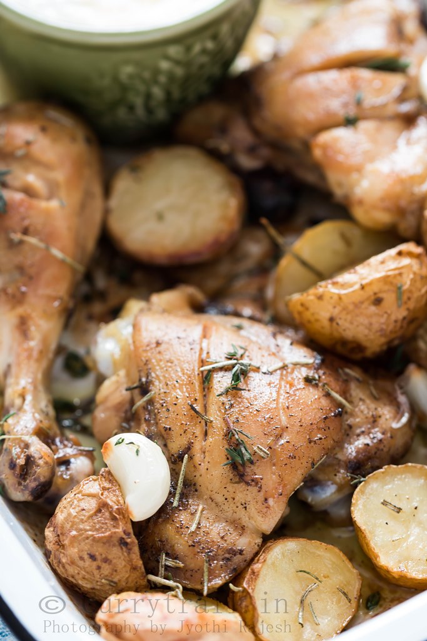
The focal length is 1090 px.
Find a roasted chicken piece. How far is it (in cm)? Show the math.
Position in the image: (236, 430)
Edge pixels: (192, 587), (264, 325)
Size in pixels = sqrt((264 - 192)^2 + (587 - 325)^2) = 272 px
Physical size: about 8.6 cm
Distance = focal length * physical size / size in pixels = 1090 * 8.6 / 272 = 34.5 cm
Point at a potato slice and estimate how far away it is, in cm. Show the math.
Position in the image: (175, 207)
Edge pixels: (108, 210), (244, 203)
Size in pixels = sqrt((244 - 108)^2 + (210 - 203)^2) = 136 px
Physical size: about 5.4 cm
Distance = focal length * physical size / size in pixels = 1090 * 5.4 / 136 = 43.3 cm
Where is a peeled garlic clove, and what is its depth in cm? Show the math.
Position in the image: (138, 472)
Edge pixels: (123, 434), (154, 513)
Size in pixels = sqrt((154 - 123)^2 + (513 - 434)^2) = 85 px
Physical size: about 2.6 cm
Distance = focal length * physical size / size in pixels = 1090 * 2.6 / 85 = 33.3 cm
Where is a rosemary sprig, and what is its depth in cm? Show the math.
Position in the image: (47, 248)
Edge pixels: (9, 231), (84, 268)
Size in pixels = sqrt((84 - 9)^2 + (268 - 231)^2) = 84 px
Physical size: about 3.0 cm
Distance = focal length * physical size / size in pixels = 1090 * 3.0 / 84 = 38.9 cm
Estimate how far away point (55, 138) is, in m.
0.416
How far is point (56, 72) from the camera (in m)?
0.426
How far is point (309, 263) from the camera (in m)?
0.404
